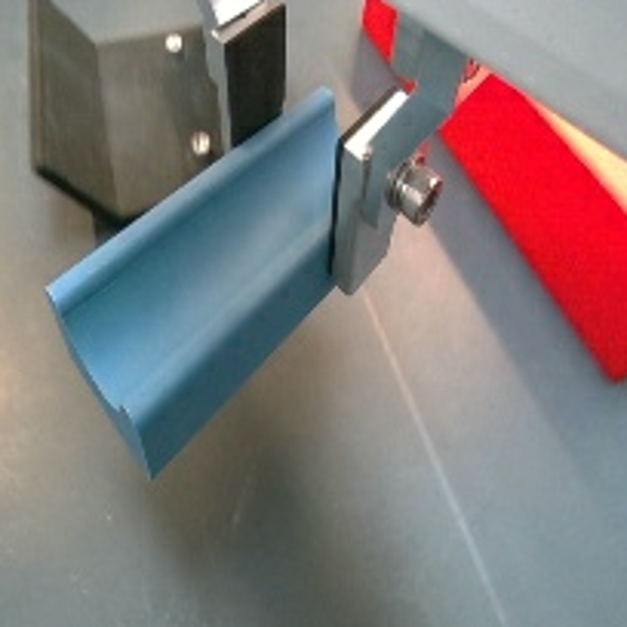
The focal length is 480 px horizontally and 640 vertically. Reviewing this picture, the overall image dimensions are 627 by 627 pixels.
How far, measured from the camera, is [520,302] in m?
0.23

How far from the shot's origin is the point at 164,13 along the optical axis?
317mm

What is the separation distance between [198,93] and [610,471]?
23.8 cm

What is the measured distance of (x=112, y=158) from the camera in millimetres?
235

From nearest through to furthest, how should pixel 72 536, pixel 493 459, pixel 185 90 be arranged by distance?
pixel 72 536
pixel 493 459
pixel 185 90

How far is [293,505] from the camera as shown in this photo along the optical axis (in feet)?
0.56

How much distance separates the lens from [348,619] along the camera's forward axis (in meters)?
0.16

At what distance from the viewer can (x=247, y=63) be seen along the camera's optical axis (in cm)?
14.7

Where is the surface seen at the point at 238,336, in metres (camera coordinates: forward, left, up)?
(0.130, 0.021, -0.005)

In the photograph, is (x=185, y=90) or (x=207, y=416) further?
(x=185, y=90)

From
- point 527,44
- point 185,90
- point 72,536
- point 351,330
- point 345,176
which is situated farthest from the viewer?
point 185,90

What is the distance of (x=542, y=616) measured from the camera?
0.16m

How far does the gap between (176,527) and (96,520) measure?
28 mm

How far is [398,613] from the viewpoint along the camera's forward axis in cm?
15.9

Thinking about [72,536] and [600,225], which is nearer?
[72,536]

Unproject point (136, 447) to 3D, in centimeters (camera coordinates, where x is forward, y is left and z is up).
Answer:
(11.9, 4.5, -2.5)

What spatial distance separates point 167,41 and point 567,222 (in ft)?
0.74

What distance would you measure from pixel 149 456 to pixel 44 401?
3.50 inches

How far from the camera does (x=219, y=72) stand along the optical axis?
0.15 m

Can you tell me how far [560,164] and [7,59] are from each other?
12.19 inches

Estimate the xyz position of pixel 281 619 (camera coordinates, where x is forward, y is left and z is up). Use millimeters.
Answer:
(154, 10, -73)

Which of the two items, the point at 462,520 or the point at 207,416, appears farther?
the point at 462,520

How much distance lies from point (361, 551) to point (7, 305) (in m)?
0.16
